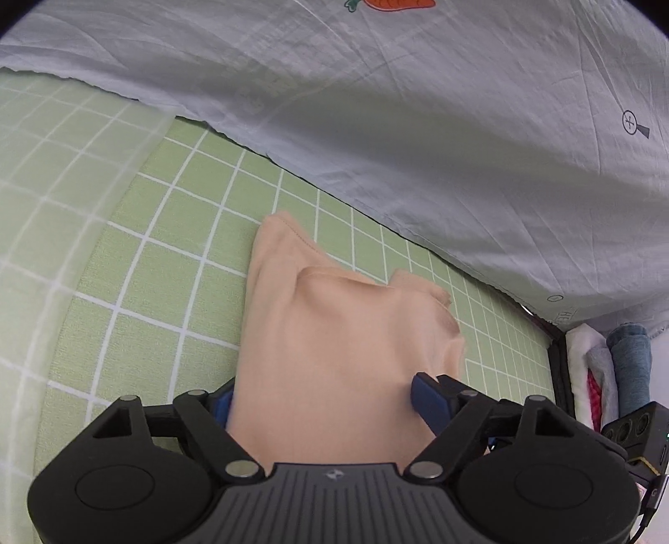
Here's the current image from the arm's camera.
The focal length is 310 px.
**Question:** Which of point column 238, row 456 and point column 555, row 375 is at the greater distance from the camera?
(A) point column 238, row 456 (B) point column 555, row 375
**Answer:** (B) point column 555, row 375

**Question:** For the log: distance between point column 293, row 317 and point column 378, row 85?
(A) 0.20 meters (B) 0.09 meters (C) 0.87 meters (D) 0.42 meters
**Answer:** (A) 0.20 meters

**Question:** Compare point column 293, row 317 with point column 378, row 85: which one is closer to the camera?
(A) point column 293, row 317 (B) point column 378, row 85
**Answer:** (A) point column 293, row 317

**Question:** Point column 534, row 99 nearer to the lens than point column 563, row 371?
(A) No (B) Yes
**Answer:** (B) Yes

